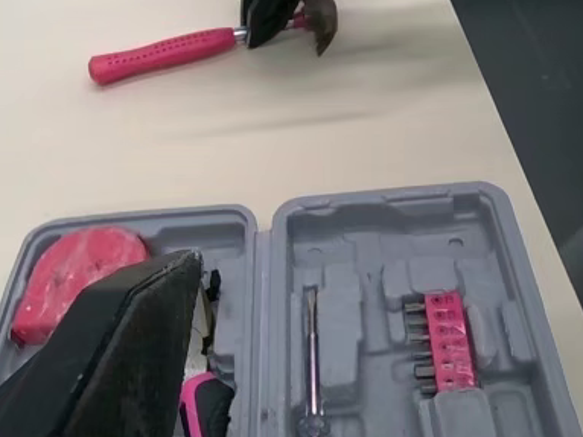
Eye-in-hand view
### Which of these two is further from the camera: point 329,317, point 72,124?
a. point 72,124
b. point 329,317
a

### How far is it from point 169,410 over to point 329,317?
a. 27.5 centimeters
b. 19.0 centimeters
b

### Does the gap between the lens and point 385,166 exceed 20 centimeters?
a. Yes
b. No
a

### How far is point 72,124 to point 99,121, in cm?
1.9 centimeters

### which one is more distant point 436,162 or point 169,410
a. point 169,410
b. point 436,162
b

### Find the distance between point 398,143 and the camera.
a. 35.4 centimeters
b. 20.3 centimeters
a

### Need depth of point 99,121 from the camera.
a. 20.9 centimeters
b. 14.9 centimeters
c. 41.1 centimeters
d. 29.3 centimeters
c

